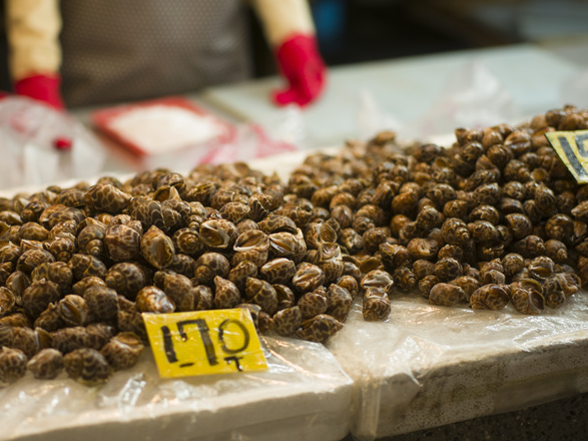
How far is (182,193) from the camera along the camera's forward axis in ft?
4.40

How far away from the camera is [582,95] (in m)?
2.38

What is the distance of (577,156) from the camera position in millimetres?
1477

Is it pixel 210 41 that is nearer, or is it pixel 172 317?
pixel 172 317

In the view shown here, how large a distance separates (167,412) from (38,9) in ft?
5.58

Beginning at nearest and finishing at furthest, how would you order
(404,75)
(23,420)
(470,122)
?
(23,420) → (470,122) → (404,75)

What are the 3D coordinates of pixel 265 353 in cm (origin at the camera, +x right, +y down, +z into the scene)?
(-4, 18, 117)

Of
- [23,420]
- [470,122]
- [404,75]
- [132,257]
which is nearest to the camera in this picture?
[23,420]

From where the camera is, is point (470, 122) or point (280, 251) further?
point (470, 122)

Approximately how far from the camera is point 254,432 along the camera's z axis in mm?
1101

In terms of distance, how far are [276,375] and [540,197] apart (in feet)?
1.87

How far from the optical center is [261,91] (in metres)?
2.70

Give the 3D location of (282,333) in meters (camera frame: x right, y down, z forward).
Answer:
(-0.02, 0.16, 1.21)

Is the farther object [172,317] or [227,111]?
[227,111]

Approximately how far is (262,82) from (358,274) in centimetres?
157

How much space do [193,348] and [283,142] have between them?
1.16 metres

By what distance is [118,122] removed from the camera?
2.27 metres

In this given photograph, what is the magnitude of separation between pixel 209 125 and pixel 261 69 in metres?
1.96

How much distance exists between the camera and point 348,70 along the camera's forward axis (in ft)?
9.61

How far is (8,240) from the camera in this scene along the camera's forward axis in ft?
4.14

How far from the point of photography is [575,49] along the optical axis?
10.2 ft

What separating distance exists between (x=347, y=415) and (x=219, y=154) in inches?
41.4

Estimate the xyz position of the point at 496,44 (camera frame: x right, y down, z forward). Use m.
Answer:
(0.89, -0.77, 3.77)
